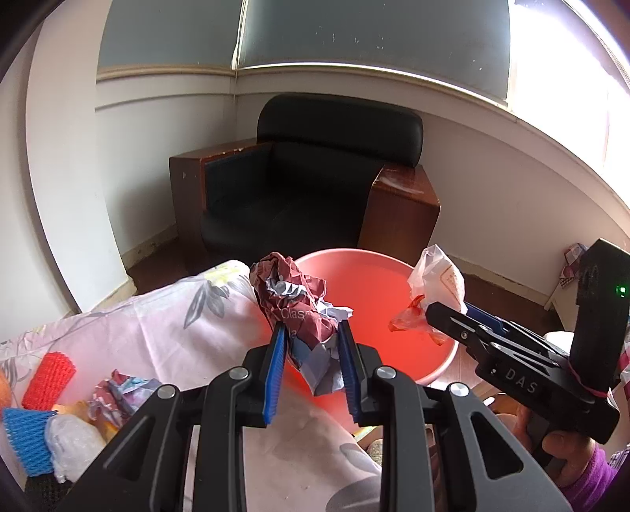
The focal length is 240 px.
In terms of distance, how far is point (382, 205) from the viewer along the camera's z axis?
55.8cm

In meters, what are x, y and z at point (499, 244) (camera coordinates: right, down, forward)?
(1.090, -0.133, 1.107)

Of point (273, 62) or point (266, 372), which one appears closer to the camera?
point (266, 372)

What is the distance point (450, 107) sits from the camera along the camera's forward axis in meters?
0.832

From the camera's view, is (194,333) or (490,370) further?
(194,333)

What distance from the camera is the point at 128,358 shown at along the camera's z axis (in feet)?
0.649

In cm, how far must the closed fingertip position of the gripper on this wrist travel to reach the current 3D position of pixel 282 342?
2.7

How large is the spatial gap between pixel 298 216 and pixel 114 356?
702 millimetres

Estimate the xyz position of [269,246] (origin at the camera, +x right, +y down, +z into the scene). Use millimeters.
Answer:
(-126, -62, 701)

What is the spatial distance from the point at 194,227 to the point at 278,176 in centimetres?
46.9

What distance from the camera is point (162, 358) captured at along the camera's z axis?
0.693 feet

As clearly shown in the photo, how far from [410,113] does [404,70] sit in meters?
0.264

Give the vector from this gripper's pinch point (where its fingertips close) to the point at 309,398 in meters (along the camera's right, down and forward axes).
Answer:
(-0.003, 0.082, 0.064)

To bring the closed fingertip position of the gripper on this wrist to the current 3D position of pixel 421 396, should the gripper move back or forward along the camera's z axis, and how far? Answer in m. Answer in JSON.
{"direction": "back", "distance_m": 0.062}

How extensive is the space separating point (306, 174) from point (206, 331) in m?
0.932

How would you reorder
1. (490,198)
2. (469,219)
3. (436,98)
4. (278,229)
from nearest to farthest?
(278,229), (436,98), (490,198), (469,219)

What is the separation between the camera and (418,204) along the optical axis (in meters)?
0.523

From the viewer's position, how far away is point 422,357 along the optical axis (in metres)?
0.271

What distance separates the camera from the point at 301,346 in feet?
0.376

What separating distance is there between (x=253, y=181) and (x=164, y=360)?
0.932 meters

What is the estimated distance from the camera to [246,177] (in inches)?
37.23

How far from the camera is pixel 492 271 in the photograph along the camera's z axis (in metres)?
1.208

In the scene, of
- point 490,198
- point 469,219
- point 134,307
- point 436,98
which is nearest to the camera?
point 134,307

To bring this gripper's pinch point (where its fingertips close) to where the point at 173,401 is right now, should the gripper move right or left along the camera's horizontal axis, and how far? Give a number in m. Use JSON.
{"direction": "left", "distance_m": 0.045}

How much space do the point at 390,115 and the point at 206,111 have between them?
1.016 meters

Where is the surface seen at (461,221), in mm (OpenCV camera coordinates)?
(824, -255, 1151)
